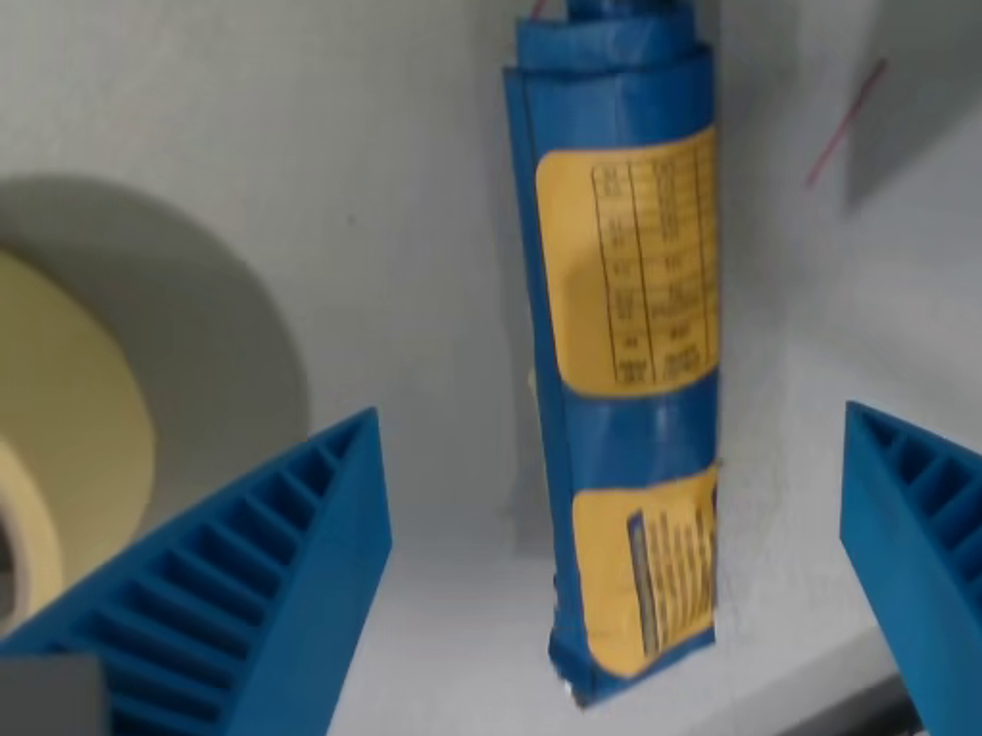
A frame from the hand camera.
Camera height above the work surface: 241 millimetres
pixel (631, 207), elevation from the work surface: 31 millimetres
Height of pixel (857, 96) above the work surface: 0 millimetres
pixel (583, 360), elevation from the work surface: 29 millimetres
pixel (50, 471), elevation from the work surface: 44 millimetres
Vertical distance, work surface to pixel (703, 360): 26 millimetres
